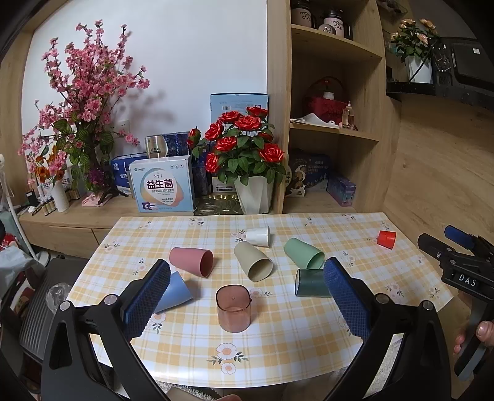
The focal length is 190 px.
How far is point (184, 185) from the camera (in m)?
0.757
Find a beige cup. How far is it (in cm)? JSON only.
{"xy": [253, 261], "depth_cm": 42.7}
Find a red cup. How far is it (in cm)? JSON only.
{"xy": [386, 239], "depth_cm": 52.6}
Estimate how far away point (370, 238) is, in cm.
59.5
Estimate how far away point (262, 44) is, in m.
0.716
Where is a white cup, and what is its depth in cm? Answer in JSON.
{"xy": [258, 236], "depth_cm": 54.6}
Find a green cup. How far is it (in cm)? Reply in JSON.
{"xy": [304, 254], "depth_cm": 45.9}
